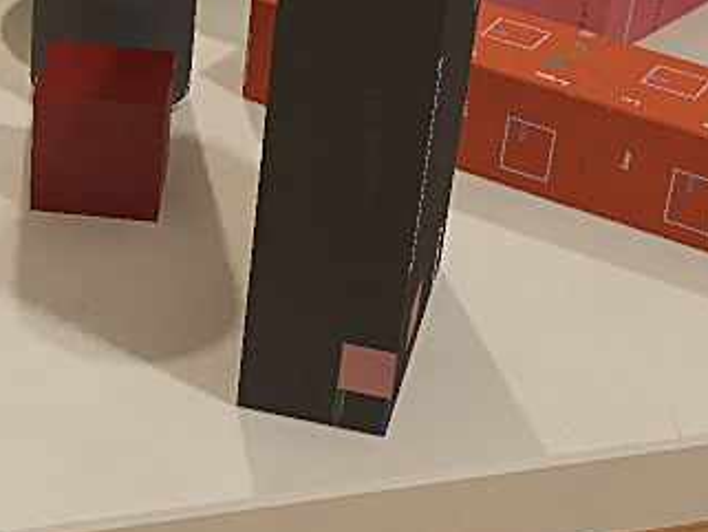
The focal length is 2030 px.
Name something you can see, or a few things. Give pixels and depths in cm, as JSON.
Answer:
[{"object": "cube", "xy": [102, 131], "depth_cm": 58.4}]

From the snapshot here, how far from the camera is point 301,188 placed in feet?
1.597

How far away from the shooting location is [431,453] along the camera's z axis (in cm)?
51.4

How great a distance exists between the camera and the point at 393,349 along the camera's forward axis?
50.4cm

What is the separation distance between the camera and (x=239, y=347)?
54.6cm
